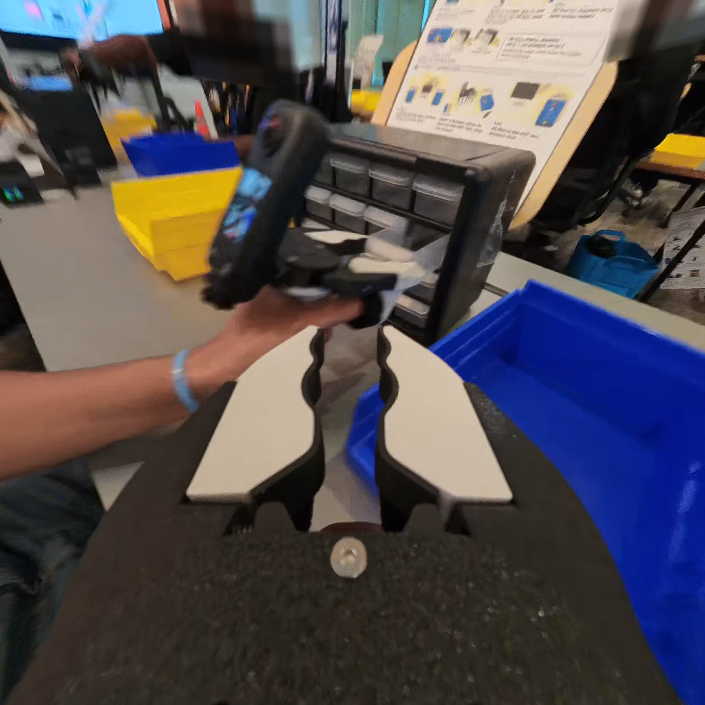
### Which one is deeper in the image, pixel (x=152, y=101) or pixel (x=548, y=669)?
Pixel (x=152, y=101)

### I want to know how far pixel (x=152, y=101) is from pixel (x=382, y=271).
4808mm

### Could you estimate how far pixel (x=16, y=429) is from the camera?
210mm

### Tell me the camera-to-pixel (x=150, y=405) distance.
223mm

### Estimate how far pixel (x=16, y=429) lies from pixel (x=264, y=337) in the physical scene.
185mm

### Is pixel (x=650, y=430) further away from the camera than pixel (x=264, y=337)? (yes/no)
Yes

